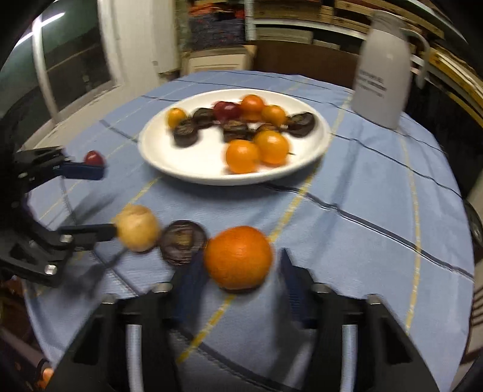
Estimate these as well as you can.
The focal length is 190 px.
For a person standing opposite the camera and facing it, which side of the orange at column 238, row 256 is the white jug on from their point of view, right or left?
Left.
Cutting the print down the middle and keeping only the left piece, would you still have most of the white jug?
No.
Which direction should the dark fruit at column 93, row 158 be nudged, left or right, to bring it sideways toward the orange at column 238, row 256 in the picture?
Right.
If the orange at column 238, row 256 were put where the white jug is and the white jug where the orange at column 238, row 256 is, would the white jug be moving toward the camera?
Yes.
